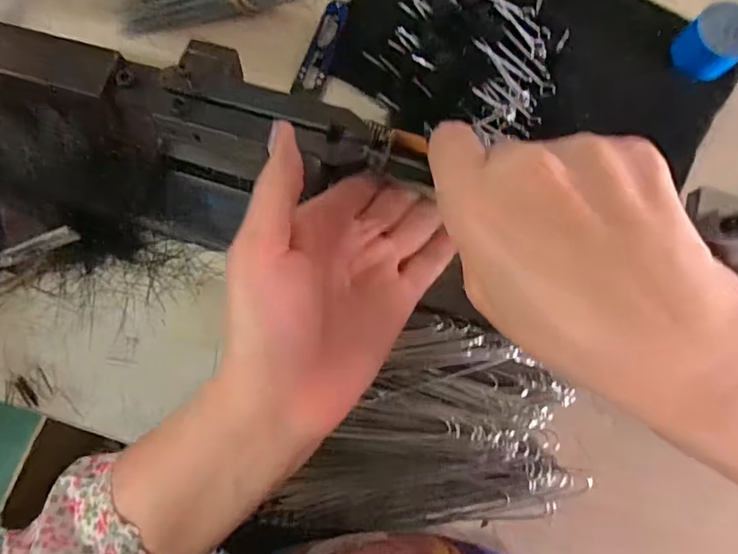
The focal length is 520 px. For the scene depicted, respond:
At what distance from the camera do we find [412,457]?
351 mm

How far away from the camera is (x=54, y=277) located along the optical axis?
39.9 cm

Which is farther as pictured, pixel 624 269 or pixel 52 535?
pixel 52 535

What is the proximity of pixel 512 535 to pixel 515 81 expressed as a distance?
1.138 ft

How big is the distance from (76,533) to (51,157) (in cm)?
27.2

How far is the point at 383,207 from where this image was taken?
26.4 cm

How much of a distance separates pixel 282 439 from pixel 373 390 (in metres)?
0.137

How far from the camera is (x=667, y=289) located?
6.36 inches

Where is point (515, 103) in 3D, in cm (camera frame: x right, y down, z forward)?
(11.8, -14.0, 42.1)

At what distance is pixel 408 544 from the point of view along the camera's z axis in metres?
0.291

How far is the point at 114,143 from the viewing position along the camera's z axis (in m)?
0.377

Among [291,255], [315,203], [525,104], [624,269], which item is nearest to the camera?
[624,269]

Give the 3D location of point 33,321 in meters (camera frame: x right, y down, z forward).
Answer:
(-0.263, 0.035, 0.389)

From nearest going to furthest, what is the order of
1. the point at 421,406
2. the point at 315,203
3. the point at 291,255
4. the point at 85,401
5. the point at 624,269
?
1. the point at 624,269
2. the point at 291,255
3. the point at 315,203
4. the point at 421,406
5. the point at 85,401

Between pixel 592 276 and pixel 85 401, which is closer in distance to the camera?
pixel 592 276

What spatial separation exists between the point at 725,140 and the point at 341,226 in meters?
0.375

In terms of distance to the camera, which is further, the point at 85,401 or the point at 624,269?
the point at 85,401

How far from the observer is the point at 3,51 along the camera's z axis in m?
0.311

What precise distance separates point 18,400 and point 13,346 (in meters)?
0.041

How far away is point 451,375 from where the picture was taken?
1.159ft

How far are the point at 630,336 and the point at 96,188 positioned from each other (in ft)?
1.242

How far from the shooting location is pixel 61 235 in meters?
0.329

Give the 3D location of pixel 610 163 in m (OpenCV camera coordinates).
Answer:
(0.080, -0.038, 0.176)
